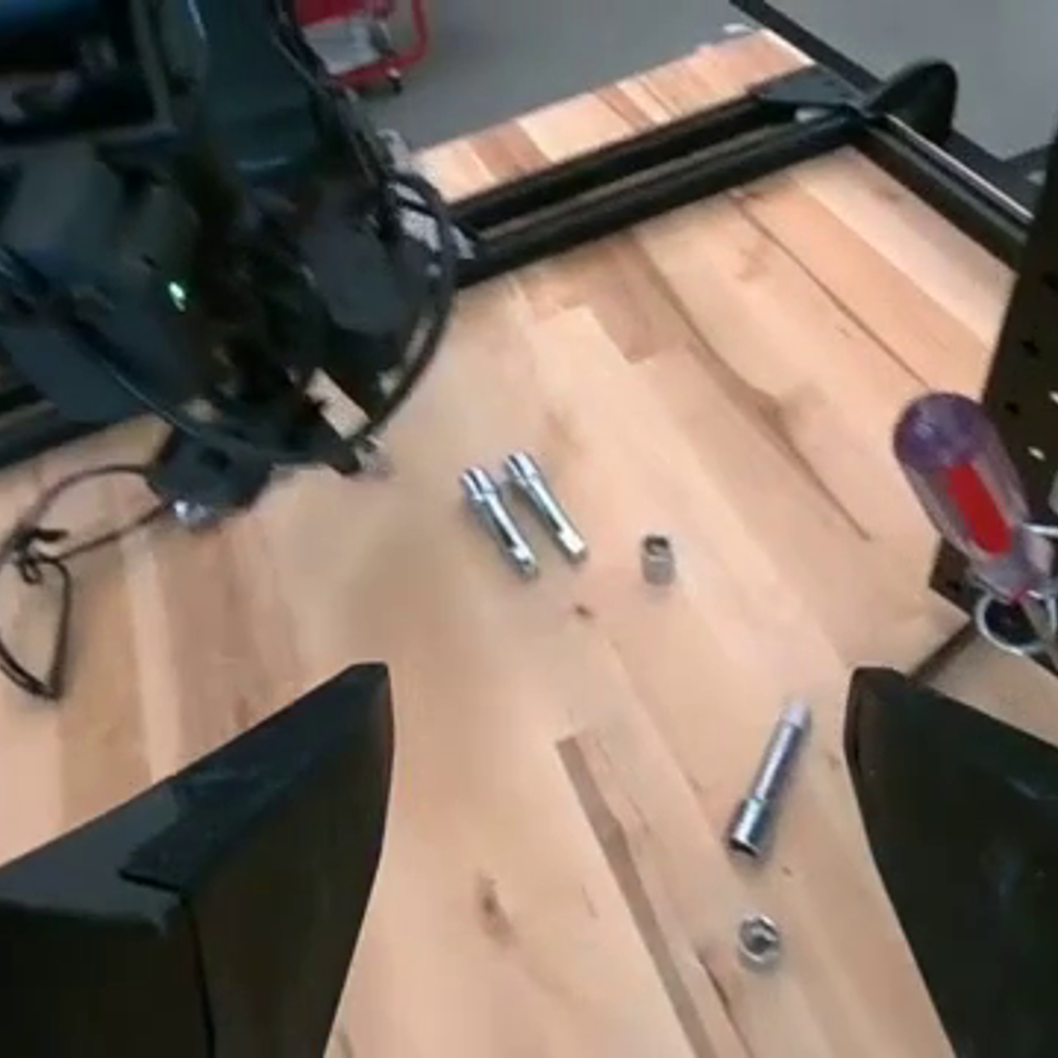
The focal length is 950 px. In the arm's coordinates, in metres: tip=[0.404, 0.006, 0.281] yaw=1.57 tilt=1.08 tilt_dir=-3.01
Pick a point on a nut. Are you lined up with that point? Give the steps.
Nut: at (756, 938)
Where the gripper would land if lowered vertically: below the picture
Error right in the picture: about 0.009 m
Error up in the picture: about 0.060 m
Picture right, in the arm's axes = (cos(yaw), sin(yaw)) = (cos(1.57), sin(1.57)) = (0.001, 1.000)
Picture up, in the arm's axes = (-sin(yaw), cos(yaw)) = (-1.000, 0.001)
Move = error right * picture right + error up * picture up = 0.009 * (0.001, 1.000) + 0.060 * (-1.000, 0.001) = (-0.060, 0.009) m
Target = tip + move = (0.404, 0.006) + (-0.060, 0.009) = (0.344, 0.015) m
Distance to move = sqrt((-0.060)^2 + 0.009^2) = 0.061 m
Lined up (within 0.02 m)? 0.061 >= 0.02, so no
